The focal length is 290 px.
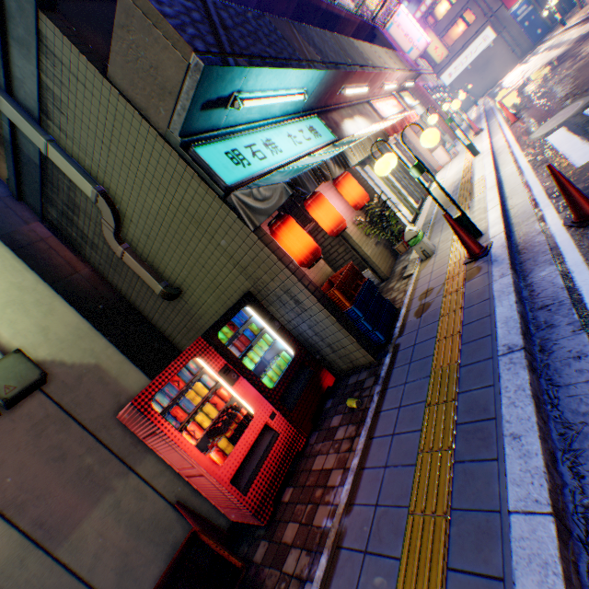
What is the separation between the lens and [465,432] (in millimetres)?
2404

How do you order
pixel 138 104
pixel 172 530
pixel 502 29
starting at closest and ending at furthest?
pixel 172 530 → pixel 138 104 → pixel 502 29

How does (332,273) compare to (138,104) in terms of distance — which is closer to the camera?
(138,104)

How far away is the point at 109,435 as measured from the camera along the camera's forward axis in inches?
143

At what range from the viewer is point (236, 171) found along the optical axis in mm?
4359

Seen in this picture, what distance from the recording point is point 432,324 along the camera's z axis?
159 inches

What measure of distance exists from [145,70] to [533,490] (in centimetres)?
544

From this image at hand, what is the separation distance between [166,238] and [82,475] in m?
3.51

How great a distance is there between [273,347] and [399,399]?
223 cm

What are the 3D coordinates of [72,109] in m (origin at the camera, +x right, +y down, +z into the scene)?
(-3.38, -2.81, 4.48)

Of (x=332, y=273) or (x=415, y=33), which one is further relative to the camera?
(x=415, y=33)

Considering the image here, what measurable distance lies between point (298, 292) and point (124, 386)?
270 cm

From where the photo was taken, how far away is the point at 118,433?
12.1 feet

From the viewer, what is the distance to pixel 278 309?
15.8ft

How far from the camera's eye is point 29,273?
12.9 ft

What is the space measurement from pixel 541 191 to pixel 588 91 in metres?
5.15

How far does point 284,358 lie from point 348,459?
1831mm

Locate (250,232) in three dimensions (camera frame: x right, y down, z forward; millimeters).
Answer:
(-623, -885, 4195)

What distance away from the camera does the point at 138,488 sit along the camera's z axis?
3557 millimetres

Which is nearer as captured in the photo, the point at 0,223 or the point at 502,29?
the point at 0,223

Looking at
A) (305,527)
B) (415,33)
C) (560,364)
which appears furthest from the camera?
(415,33)

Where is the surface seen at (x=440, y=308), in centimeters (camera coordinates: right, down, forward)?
(208, 20, 421)

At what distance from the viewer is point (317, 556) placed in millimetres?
2562
